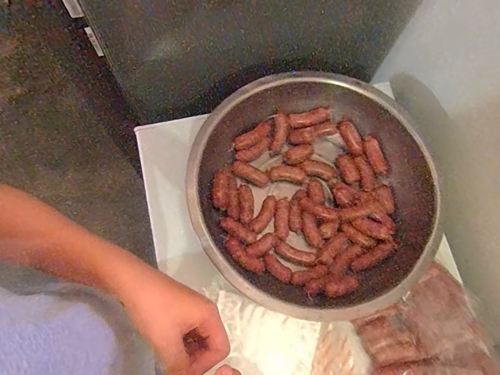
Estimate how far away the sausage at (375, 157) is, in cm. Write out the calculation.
Edges: (366, 137), (384, 175)
True span ≈ 8.7 cm
Apparent span = √((384 - 366)² + (175 - 137)²) = 42 px
Focal length ≈ 330 px
Depth = focal length · true span / apparent span = 330 · 8.7 / 42 = 68.4 cm
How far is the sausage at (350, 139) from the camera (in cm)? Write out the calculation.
Edges: (342, 120), (359, 155)
True span ≈ 8.1 cm
Apparent span = √((359 - 342)² + (155 - 120)²) = 39 px
Depth = focal length · true span / apparent span = 330 · 8.1 / 39 = 68.5 cm
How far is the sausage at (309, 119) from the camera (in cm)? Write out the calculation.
Edges: (287, 122), (331, 113)
True span ≈ 9.4 cm
Apparent span = √((331 - 287)² + (122 - 113)²) = 45 px
Depth = focal length · true span / apparent span = 330 · 9.4 / 45 = 68.9 cm
